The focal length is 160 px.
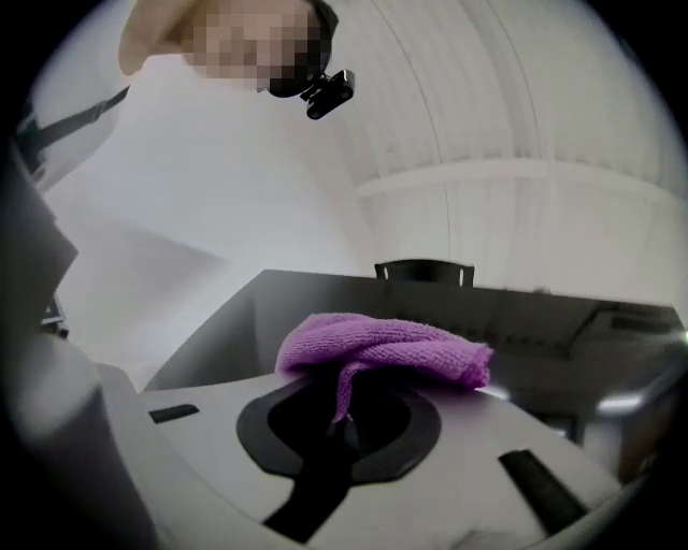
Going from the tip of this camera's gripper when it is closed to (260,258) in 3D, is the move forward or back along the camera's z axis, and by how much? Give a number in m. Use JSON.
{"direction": "forward", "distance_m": 0.616}

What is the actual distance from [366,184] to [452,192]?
28.60 inches

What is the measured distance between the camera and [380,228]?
5.362ft

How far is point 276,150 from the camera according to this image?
0.722 meters

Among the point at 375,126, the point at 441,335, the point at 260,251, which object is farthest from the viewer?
the point at 375,126

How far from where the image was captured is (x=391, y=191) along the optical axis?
1.310 metres

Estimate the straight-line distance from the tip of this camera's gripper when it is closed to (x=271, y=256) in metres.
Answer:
0.771

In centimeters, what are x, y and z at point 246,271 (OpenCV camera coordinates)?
(-45.0, -2.3, 66.9)

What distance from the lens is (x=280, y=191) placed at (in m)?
0.774

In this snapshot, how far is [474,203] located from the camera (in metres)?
0.981

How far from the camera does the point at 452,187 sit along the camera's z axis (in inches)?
39.82

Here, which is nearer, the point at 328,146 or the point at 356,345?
the point at 356,345

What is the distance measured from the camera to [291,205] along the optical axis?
2.755ft

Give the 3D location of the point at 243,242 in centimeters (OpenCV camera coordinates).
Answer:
(-46.0, -15.3, 65.0)

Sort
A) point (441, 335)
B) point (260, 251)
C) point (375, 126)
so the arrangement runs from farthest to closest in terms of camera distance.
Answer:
point (375, 126) > point (260, 251) > point (441, 335)

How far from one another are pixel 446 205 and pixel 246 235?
4.594 feet

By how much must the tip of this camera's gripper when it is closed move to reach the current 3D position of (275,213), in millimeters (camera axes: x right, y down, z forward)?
(-356, -380, 662)

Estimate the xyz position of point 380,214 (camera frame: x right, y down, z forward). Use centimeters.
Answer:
(33.7, -61.5, 152.8)

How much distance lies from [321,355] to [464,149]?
1.430m

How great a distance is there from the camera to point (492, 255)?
111.8cm

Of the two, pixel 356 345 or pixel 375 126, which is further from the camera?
pixel 375 126

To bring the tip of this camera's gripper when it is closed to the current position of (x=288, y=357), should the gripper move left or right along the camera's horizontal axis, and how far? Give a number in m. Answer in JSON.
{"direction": "left", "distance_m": 0.027}

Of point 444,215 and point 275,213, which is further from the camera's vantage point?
point 444,215

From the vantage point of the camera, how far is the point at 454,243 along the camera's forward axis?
4.213 ft

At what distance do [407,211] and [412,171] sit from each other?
352 millimetres

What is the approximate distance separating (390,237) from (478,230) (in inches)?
32.83

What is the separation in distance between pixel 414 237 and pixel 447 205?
442mm
